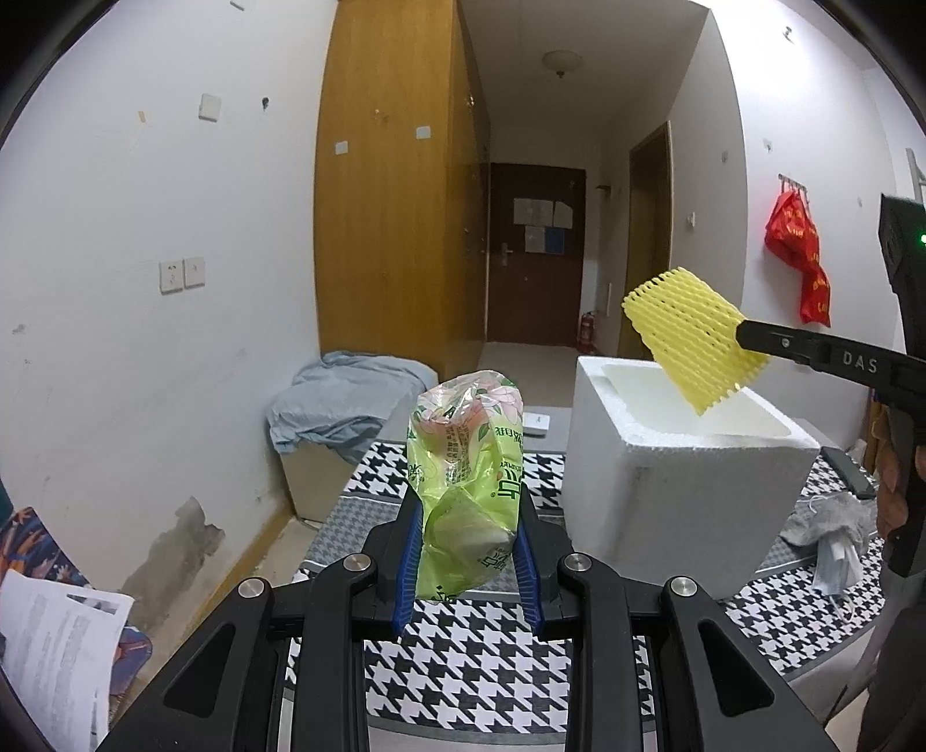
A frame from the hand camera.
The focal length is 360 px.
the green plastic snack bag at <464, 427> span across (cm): 3.6
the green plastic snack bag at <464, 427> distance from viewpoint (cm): 12.4
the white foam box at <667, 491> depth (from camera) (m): 0.184
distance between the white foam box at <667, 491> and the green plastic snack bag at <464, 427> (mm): 142
